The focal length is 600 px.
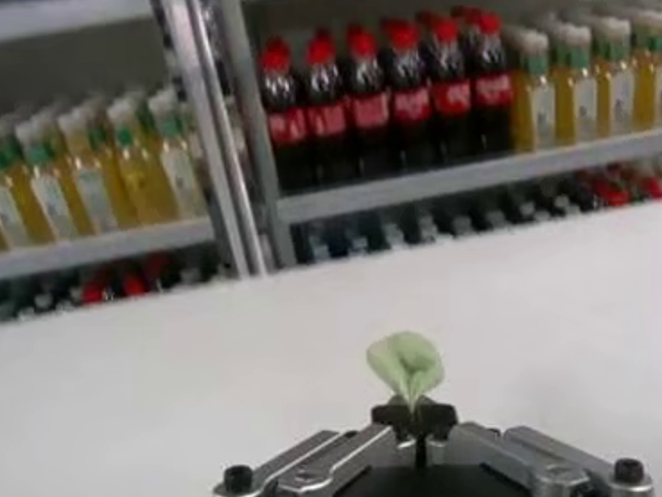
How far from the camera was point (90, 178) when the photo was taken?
1.03m

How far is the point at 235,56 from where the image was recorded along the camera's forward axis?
97.6cm

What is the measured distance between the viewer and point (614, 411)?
0.998ft

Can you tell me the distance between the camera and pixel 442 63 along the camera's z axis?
0.98 metres

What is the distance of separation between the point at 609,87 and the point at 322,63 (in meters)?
0.49

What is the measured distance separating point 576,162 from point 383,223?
0.40 meters

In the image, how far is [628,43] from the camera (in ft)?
3.17

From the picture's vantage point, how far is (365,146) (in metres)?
1.02

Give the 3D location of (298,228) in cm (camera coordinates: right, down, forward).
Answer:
(-6.1, -3.8, 122.7)

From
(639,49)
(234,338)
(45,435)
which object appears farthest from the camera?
(639,49)

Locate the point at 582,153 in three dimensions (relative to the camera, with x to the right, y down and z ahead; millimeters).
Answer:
(435, -165, 996)

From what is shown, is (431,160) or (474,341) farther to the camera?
(431,160)

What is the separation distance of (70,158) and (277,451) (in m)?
0.84

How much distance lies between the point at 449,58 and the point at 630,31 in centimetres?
33.5

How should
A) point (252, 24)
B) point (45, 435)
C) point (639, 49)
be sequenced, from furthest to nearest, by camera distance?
point (252, 24), point (639, 49), point (45, 435)

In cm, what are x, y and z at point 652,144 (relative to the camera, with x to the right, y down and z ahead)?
(56.3, -18.4, 99.4)

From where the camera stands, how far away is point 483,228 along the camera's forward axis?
1.16 m

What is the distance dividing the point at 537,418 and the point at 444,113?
2.500ft

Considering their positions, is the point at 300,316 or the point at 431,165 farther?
the point at 431,165

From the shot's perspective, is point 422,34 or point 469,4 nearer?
point 422,34

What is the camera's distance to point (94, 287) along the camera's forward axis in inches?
45.61

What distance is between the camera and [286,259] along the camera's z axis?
1043 millimetres

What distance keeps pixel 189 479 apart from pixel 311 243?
2.918 feet
